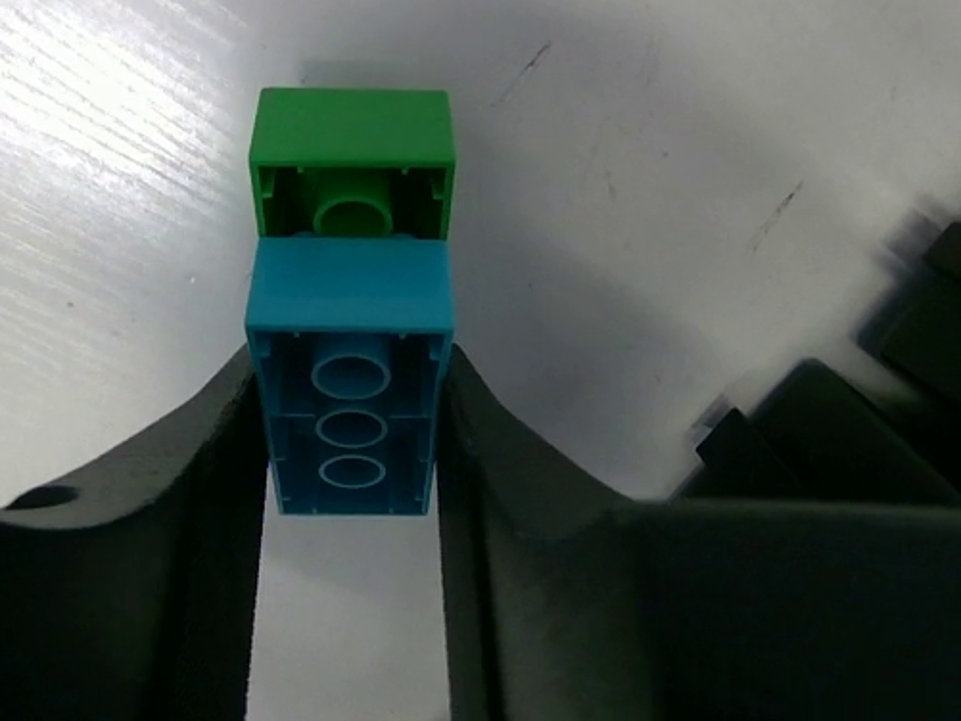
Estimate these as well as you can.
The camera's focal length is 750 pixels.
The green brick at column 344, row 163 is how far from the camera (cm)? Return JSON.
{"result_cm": 11.0}

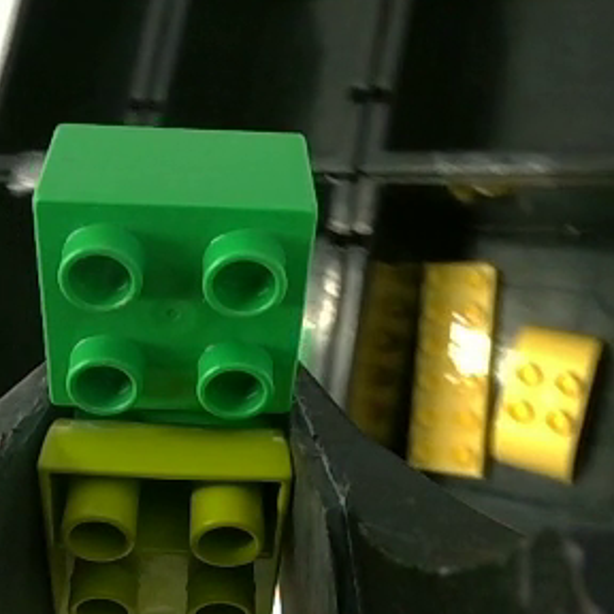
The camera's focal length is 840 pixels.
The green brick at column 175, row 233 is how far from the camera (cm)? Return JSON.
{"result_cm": 9.8}

